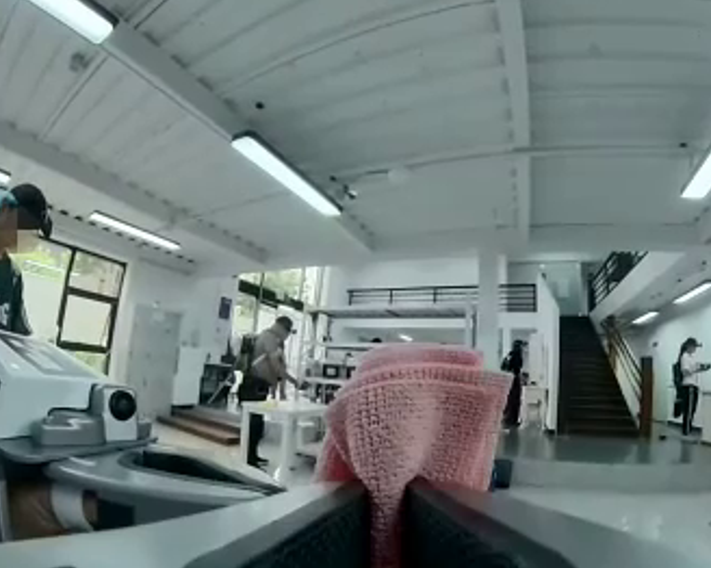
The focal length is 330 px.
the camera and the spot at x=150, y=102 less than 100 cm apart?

no

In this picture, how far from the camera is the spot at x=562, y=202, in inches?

110.0 in

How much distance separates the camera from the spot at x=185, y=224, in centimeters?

393.6 cm

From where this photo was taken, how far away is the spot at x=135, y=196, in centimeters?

333.8 cm

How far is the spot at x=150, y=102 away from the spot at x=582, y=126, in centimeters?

303.8 cm

